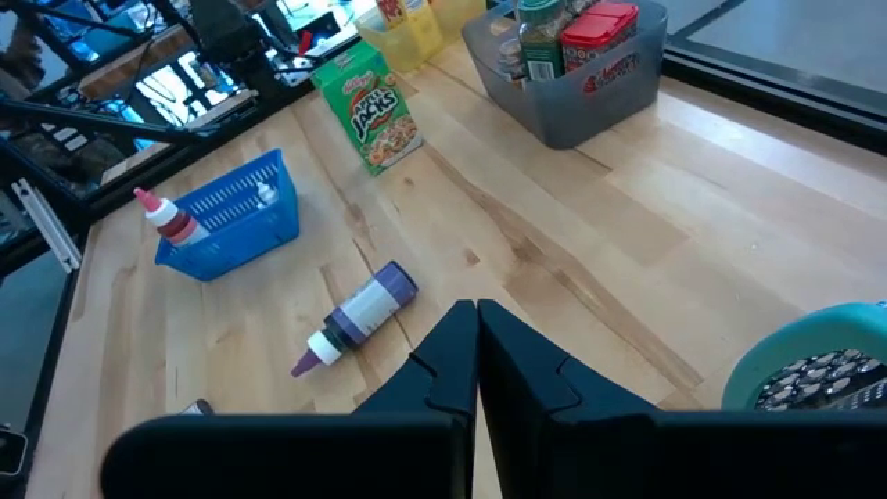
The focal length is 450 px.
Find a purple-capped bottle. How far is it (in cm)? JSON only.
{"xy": [390, 290], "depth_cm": 36.2}
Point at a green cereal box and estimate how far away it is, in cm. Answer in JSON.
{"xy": [355, 81], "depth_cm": 45.1}
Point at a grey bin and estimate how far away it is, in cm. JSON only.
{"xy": [564, 112], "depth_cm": 40.3}
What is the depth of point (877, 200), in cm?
30.0
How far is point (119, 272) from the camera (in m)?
0.592
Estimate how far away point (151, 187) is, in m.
0.738
